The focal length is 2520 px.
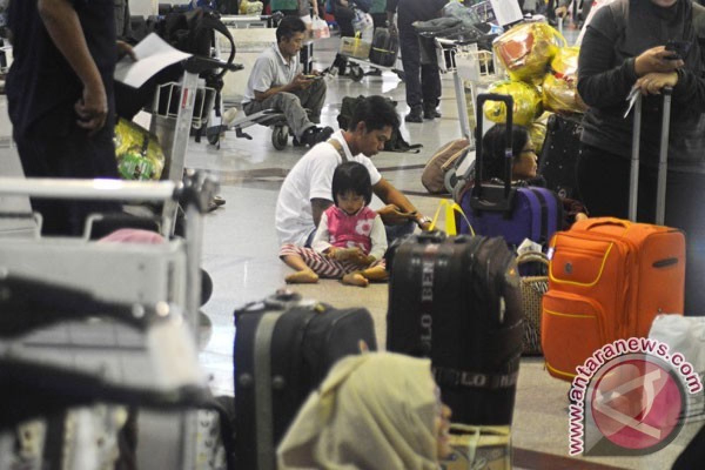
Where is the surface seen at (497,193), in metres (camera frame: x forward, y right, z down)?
(10.17, 0.58, -0.17)

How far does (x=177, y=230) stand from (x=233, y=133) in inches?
463

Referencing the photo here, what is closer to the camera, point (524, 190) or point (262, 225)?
point (524, 190)

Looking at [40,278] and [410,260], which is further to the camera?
[410,260]

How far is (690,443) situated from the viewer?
514 centimetres

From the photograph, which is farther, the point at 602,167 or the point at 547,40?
the point at 547,40

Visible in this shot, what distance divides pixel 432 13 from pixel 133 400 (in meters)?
22.5

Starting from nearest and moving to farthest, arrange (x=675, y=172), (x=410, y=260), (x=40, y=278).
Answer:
(x=40, y=278), (x=410, y=260), (x=675, y=172)

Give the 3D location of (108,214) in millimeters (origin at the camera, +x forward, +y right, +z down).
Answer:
(6584, -636, -53)

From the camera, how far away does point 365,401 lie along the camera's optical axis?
4746 mm

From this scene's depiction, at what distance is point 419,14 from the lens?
25678 mm

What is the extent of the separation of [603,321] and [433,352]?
139 cm

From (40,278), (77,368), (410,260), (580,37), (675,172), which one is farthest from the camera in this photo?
(580,37)

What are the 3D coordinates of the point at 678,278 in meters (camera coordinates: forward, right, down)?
(8.38, 1.08, 0.14)

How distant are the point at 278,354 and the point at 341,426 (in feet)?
3.28

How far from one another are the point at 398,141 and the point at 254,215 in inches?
228

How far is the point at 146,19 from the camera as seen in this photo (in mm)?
20166

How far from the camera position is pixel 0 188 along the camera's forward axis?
14.4 feet

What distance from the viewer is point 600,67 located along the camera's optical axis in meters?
9.07

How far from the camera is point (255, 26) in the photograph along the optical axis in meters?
32.0

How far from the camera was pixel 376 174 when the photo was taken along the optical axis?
12809 mm

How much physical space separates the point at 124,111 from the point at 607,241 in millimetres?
3756

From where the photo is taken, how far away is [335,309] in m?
5.97
